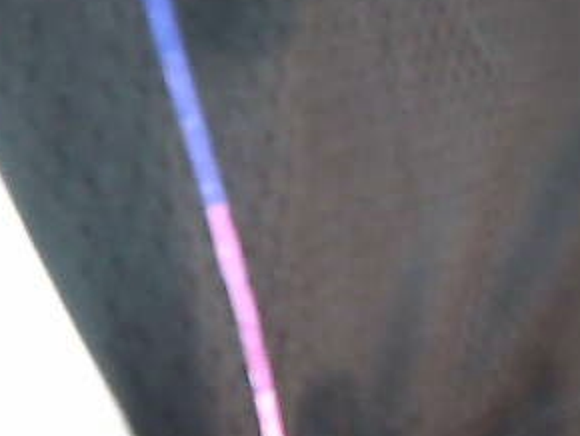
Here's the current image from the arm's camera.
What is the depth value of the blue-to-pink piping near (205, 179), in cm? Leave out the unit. 13.2
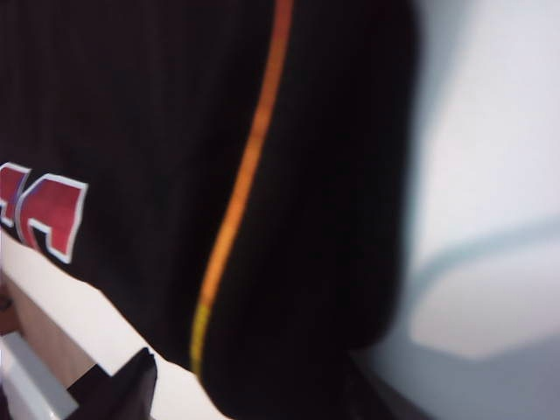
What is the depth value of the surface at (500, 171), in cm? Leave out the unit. 7.3
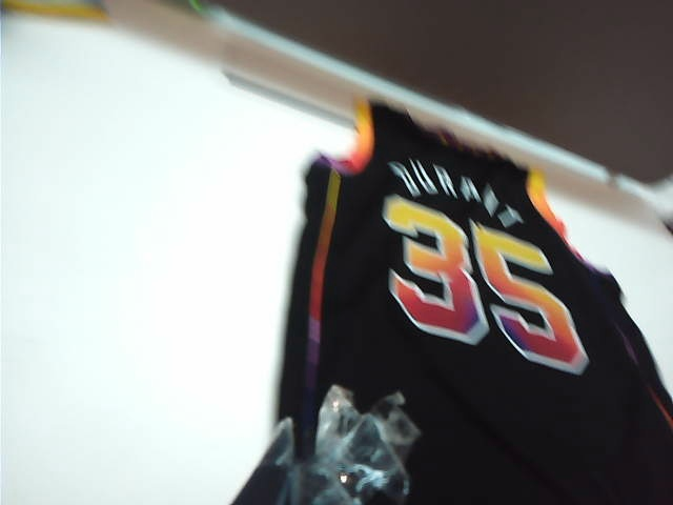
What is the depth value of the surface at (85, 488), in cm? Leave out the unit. 22.7
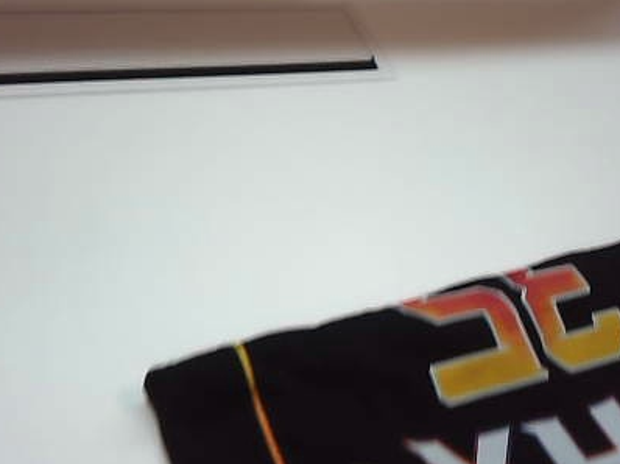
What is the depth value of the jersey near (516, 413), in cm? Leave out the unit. 39.9
